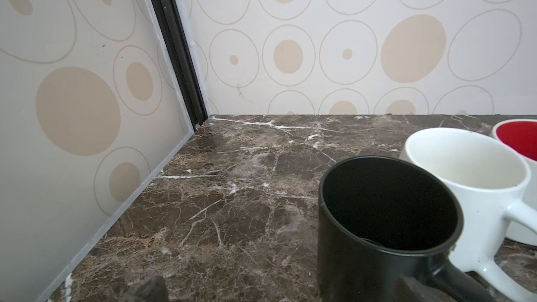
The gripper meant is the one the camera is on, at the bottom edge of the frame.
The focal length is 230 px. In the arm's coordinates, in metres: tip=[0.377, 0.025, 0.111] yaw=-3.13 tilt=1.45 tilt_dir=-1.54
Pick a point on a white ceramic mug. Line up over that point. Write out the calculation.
White ceramic mug: pixel (478, 189)
Going straight down, the gripper lands: below the image
Gap right in the image ≈ 0.132 m
Gap up in the image ≈ 0.064 m
Image right, in the arm's axes = (cos(yaw), sin(yaw)) = (cos(-3.13), sin(-3.13)) = (-1.000, -0.012)
Image up, in the arm's axes = (-sin(yaw), cos(yaw)) = (0.012, -1.000)
Move = gap right · image right + gap up · image up = 0.132 · (-1.000, -0.012) + 0.064 · (0.012, -1.000) = (-0.131, -0.066) m
Goal = tip + move = (0.377, 0.025) + (-0.131, -0.066) = (0.246, -0.041) m
Length of the move = √((-0.131)² + (-0.066)²) = 0.147 m
Already lined up (within 0.02 m)? 0.147 ≥ 0.02, so no
